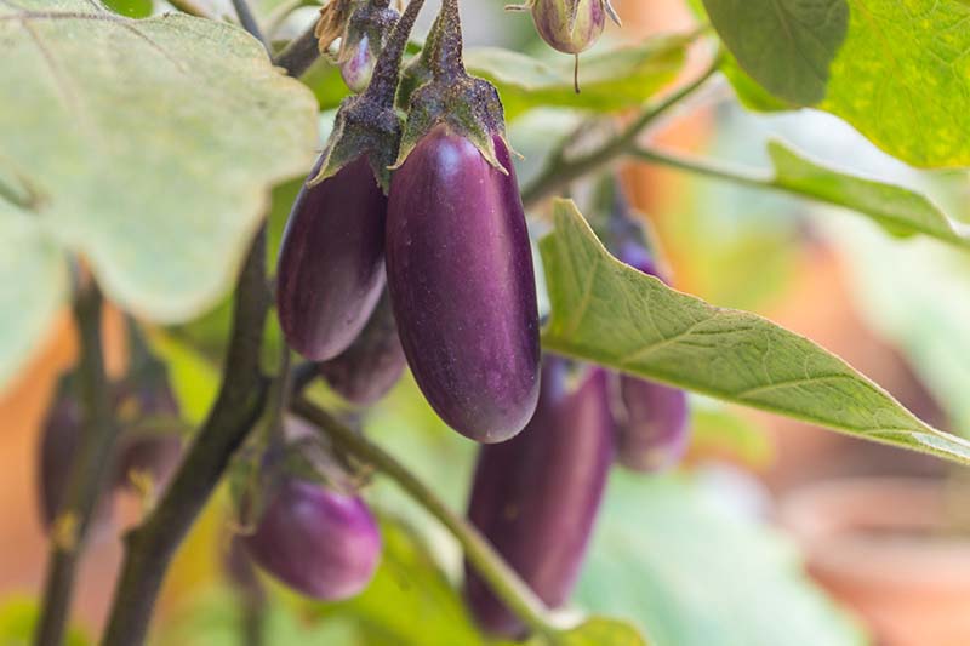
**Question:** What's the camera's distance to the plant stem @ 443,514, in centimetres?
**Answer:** About 57.1 cm

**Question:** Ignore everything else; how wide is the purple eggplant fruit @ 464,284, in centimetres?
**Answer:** About 3.6 cm

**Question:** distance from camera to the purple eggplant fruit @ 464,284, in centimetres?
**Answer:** About 45.5 cm

